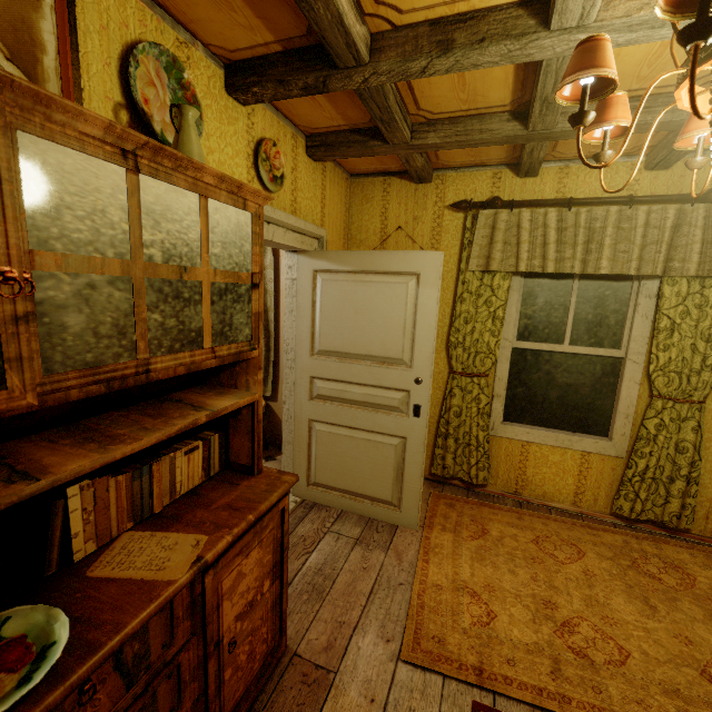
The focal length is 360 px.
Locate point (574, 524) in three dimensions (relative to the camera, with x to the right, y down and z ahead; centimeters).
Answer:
(182, 140, 296)

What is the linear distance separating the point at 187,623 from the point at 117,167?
4.48 feet

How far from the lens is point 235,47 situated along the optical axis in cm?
167

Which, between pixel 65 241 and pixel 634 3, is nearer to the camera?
pixel 65 241

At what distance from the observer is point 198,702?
1236mm

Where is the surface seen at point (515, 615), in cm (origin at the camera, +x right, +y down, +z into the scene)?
(93, 151, 208)

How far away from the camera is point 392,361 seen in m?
2.64

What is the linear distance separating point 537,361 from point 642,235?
1.18m

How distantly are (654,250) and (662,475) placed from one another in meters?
1.73

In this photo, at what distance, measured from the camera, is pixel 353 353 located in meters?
2.73

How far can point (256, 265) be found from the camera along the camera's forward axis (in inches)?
58.4

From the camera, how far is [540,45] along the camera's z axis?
1380 mm

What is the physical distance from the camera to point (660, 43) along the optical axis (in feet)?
4.96

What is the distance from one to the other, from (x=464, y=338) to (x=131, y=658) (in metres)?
2.84

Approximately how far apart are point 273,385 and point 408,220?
2280mm

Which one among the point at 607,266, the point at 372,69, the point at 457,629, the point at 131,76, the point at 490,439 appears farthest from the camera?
the point at 490,439

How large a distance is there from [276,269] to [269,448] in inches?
79.5

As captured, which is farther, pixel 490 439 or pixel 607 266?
pixel 490 439

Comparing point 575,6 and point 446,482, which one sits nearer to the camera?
point 575,6

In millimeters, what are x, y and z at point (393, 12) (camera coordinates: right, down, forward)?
(149, -1368, 1419)

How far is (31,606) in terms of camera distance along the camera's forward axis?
0.91 meters

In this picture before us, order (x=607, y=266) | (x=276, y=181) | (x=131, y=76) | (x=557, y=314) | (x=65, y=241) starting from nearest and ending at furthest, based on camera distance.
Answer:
(x=65, y=241) → (x=131, y=76) → (x=276, y=181) → (x=607, y=266) → (x=557, y=314)

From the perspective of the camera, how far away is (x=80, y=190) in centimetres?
85
